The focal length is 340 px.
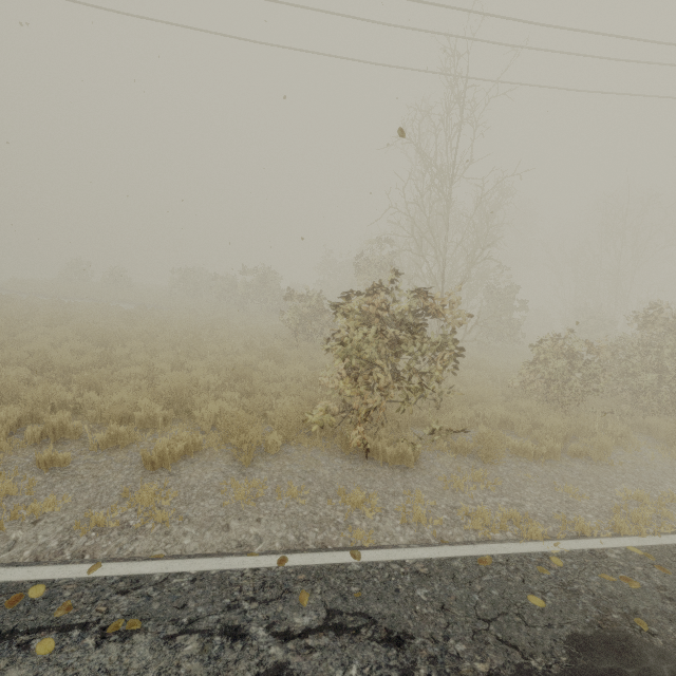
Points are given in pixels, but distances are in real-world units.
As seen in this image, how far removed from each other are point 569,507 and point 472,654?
3497mm

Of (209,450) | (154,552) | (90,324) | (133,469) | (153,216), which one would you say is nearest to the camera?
(154,552)

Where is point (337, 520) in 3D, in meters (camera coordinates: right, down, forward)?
(-0.01, 2.36, 4.38)

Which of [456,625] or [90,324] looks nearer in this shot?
[456,625]

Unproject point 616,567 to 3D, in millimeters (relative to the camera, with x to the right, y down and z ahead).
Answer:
(3149, 2599, 3824)

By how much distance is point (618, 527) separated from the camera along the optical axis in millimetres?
4648

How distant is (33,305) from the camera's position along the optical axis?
55.1ft

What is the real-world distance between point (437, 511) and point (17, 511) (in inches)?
203

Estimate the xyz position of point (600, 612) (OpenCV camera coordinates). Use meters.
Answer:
(2.50, 2.61, 3.21)

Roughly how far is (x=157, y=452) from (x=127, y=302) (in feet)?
81.6

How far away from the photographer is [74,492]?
4.40m

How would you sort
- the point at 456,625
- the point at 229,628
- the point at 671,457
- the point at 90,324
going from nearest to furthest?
the point at 229,628 → the point at 456,625 → the point at 671,457 → the point at 90,324

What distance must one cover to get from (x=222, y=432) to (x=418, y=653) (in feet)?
14.2

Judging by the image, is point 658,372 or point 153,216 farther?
point 153,216

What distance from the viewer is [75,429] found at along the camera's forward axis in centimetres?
565

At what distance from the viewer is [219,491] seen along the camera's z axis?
15.5ft

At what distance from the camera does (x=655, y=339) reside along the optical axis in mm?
10758

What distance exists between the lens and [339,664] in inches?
100.0

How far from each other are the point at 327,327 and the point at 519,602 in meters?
11.7

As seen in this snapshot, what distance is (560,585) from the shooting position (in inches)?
137

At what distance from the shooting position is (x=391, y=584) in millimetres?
3312

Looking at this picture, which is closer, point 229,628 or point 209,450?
point 229,628
